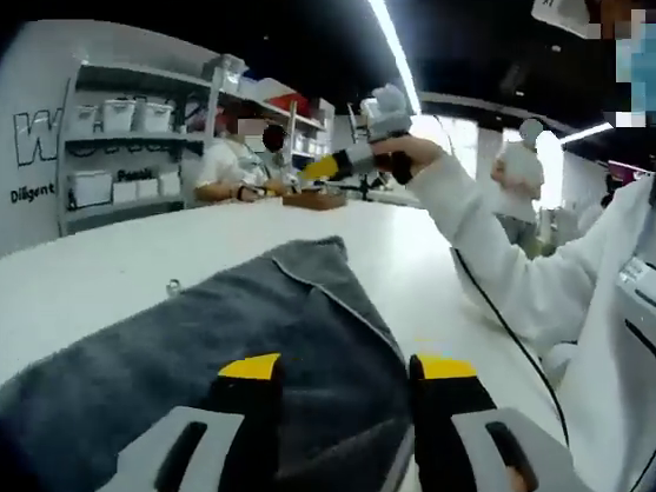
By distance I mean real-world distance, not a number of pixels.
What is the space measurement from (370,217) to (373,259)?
0.62 m

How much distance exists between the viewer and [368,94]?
15.028 feet

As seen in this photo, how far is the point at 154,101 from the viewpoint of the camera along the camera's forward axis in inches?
73.86

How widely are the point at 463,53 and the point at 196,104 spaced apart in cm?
368.0

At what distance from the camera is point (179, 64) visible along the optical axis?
6.351 ft

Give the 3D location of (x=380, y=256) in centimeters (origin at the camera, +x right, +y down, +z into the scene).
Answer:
(12.4, 2.3, 57.7)

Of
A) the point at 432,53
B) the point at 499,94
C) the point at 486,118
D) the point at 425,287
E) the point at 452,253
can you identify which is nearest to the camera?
the point at 452,253

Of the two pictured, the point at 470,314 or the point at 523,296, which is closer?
the point at 523,296

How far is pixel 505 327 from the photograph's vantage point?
25.2 cm

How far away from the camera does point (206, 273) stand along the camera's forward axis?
1.305ft

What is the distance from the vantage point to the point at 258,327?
0.27 meters

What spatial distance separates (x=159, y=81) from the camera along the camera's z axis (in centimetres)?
154.9

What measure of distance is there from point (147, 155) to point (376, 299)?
2.83 m

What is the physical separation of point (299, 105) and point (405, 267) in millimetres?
4925

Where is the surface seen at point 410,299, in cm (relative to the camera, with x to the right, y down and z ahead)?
(12.8, 8.4, 36.9)

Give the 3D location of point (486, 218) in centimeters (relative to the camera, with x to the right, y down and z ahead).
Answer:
(20.7, -3.7, 27.8)

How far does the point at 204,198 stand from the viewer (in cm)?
132.2

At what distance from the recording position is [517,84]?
8.013 feet

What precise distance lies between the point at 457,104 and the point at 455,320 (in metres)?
5.63

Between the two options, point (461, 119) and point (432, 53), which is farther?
point (461, 119)

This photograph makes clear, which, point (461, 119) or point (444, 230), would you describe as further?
point (461, 119)

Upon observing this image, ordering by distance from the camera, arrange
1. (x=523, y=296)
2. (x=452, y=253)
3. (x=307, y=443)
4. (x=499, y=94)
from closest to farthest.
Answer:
(x=307, y=443)
(x=523, y=296)
(x=452, y=253)
(x=499, y=94)

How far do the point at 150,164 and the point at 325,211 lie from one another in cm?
225.2
